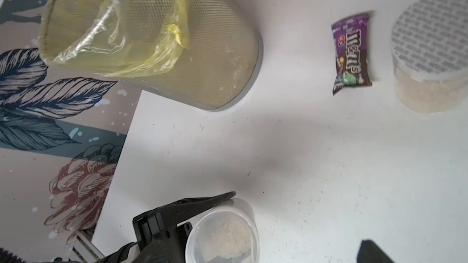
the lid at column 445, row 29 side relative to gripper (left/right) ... right
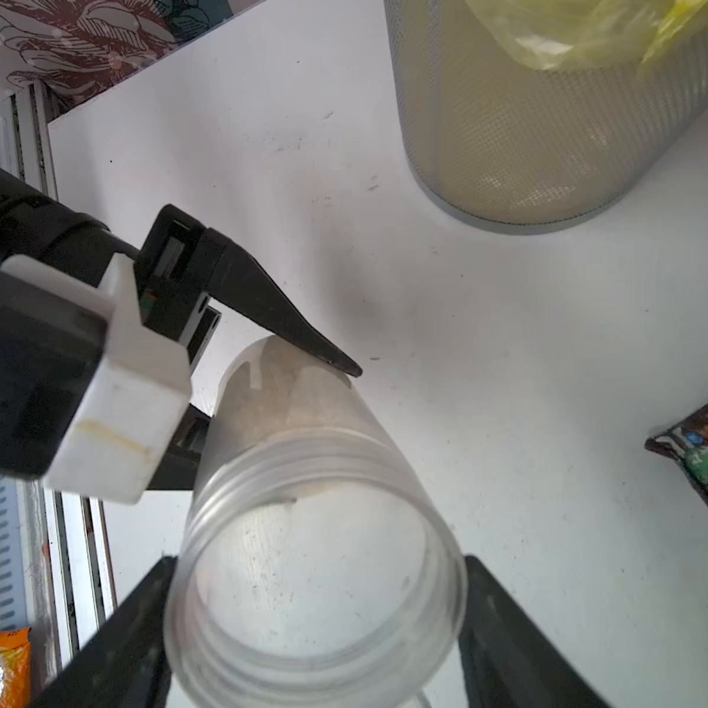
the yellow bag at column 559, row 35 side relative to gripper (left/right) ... right
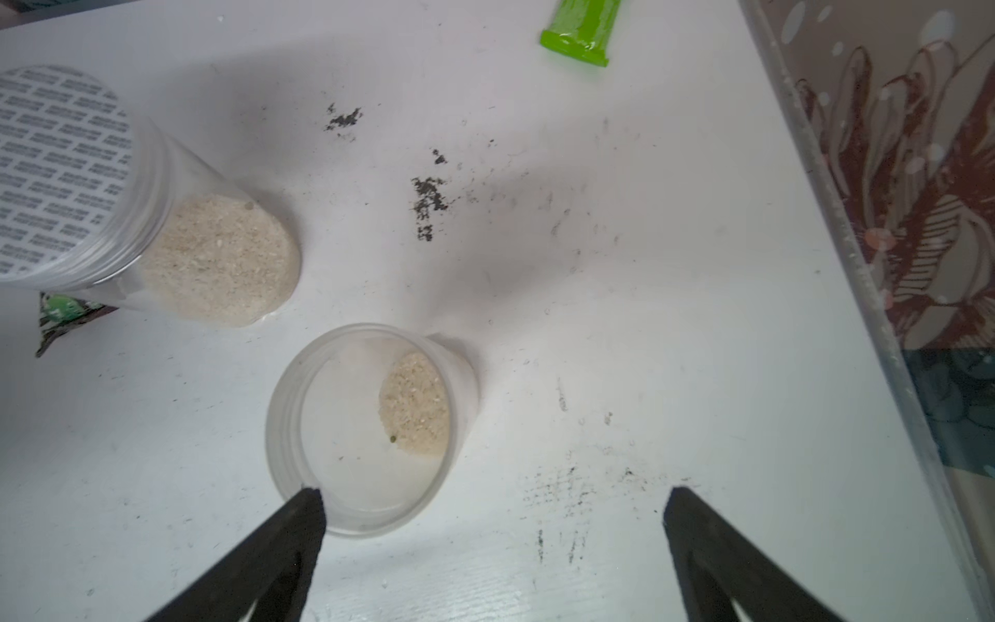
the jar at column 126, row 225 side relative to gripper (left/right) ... left
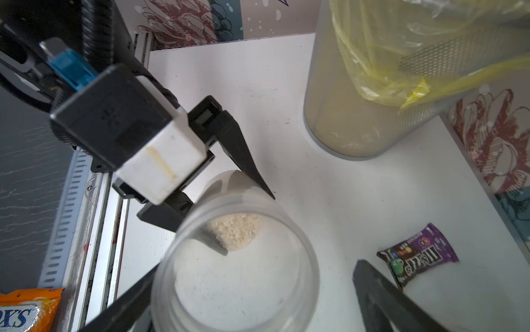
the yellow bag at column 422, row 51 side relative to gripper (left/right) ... right
